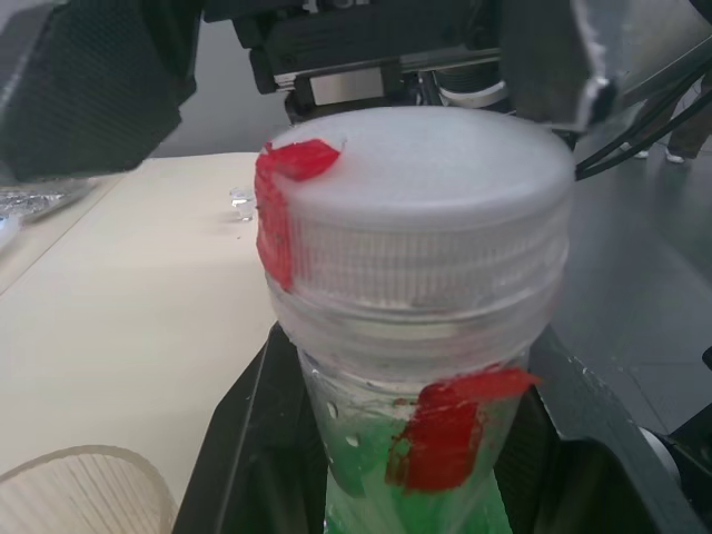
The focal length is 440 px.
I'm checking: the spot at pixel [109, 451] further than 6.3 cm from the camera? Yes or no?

yes

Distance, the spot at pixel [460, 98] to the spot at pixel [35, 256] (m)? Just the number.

0.398

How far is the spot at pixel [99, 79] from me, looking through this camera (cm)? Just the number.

6.3

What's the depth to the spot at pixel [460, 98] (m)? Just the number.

0.270

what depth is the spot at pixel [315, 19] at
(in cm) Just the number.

9.0

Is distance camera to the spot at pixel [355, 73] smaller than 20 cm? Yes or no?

yes

